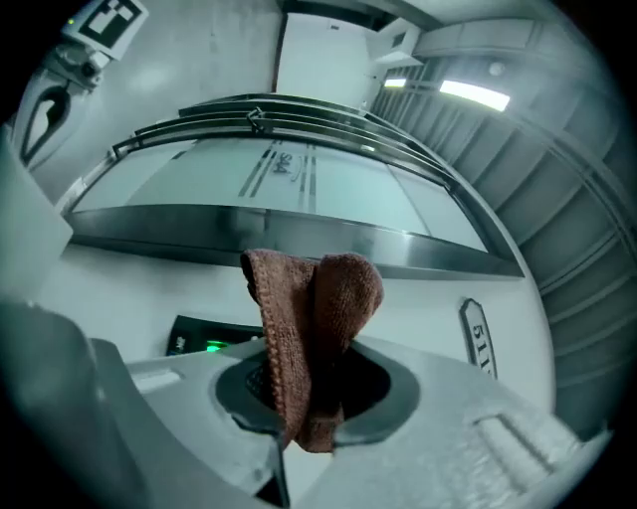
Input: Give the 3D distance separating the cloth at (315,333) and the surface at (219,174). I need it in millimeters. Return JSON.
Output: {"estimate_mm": 581}
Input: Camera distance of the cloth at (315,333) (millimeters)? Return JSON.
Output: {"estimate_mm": 73}
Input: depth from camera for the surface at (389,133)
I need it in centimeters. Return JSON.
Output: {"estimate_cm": 142.0}
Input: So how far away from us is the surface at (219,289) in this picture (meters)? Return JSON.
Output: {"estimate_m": 0.173}
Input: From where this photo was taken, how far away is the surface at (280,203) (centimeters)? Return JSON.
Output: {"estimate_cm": 38.5}
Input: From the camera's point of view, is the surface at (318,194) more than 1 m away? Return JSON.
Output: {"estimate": false}
